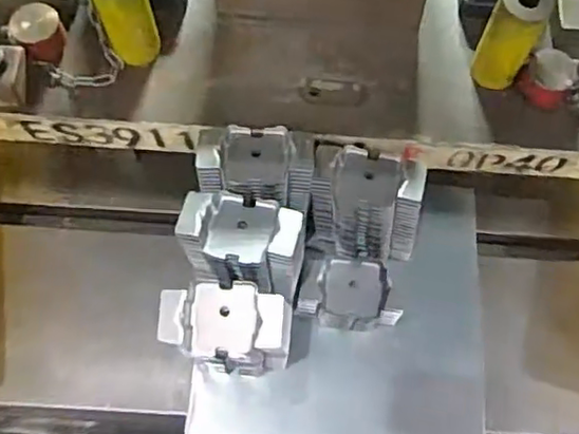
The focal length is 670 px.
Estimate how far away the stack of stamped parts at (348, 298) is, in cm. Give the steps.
Endpoints: (297, 298), (402, 312)
True size ≈ 9.5 cm
Size in pixels = √((402 − 297)² + (312 − 298)²) = 106 px
Depth = focal length × true size ÷ size in pixels = 670 × 9.5 ÷ 106 = 60.0 cm
